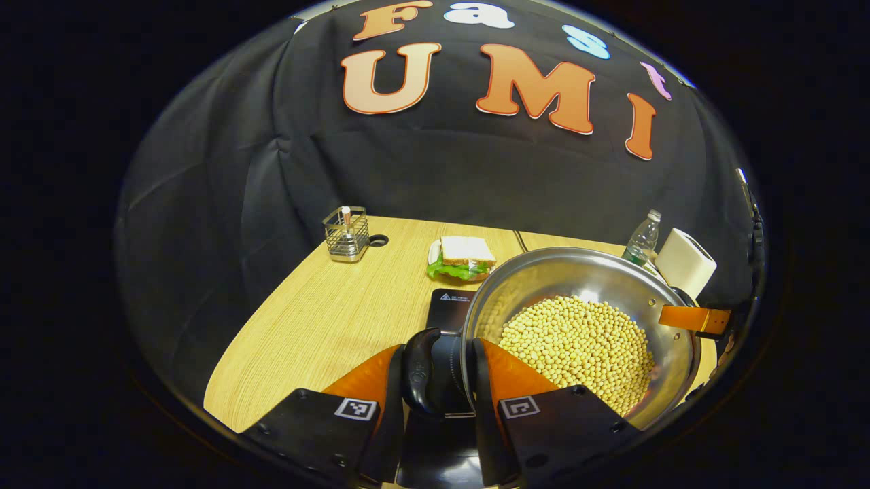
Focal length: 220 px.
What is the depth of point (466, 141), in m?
0.53
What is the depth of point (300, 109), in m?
0.48
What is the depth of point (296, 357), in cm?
22.5
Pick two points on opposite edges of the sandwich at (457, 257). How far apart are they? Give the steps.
Actual span ≈ 14.9 cm
Edge pixels: (428, 255), (495, 261)
Span in the image = √((495 − 428)² + (261 − 255)²) = 67 px
